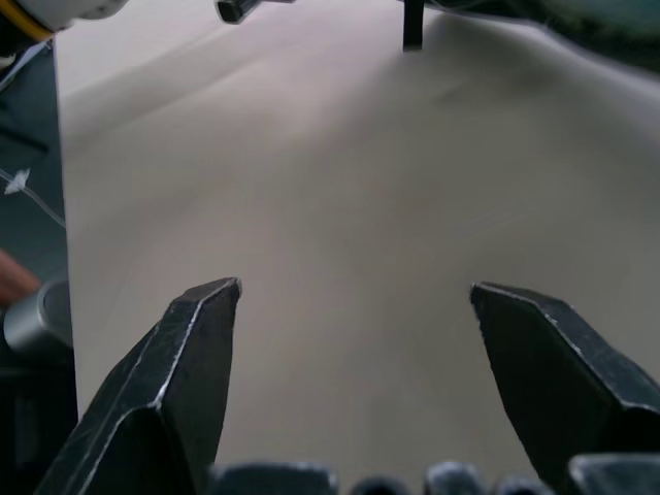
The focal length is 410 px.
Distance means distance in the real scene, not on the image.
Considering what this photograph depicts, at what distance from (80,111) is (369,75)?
21.7 cm

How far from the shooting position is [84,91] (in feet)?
1.037

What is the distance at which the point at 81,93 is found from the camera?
1.032 ft

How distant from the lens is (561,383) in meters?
0.066

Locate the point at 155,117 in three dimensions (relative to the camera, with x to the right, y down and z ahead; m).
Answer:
(-0.116, -0.089, 0.275)

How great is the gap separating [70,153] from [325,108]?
17.9 centimetres

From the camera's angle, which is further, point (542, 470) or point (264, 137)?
point (264, 137)

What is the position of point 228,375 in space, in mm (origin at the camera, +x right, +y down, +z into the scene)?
(-20, 27, 84)

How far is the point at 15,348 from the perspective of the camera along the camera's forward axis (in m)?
0.338

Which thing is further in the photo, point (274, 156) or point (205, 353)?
point (274, 156)

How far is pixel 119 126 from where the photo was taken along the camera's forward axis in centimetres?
27.9

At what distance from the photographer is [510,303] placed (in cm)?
8.3

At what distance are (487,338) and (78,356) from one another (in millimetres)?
174

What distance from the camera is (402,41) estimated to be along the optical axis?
25.7cm

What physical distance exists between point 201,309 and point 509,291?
63 millimetres

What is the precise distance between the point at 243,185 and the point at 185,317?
15.3cm

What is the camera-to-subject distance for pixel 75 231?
233 millimetres

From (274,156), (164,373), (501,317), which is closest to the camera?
(164,373)

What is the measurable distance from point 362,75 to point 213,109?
0.321 ft

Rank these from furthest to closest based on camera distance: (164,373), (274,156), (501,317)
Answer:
(274,156) → (501,317) → (164,373)

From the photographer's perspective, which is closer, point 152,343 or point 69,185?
point 152,343

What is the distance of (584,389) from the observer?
62 millimetres

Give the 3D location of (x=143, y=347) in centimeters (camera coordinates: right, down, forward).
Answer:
(-2.9, 1.6, 6.5)
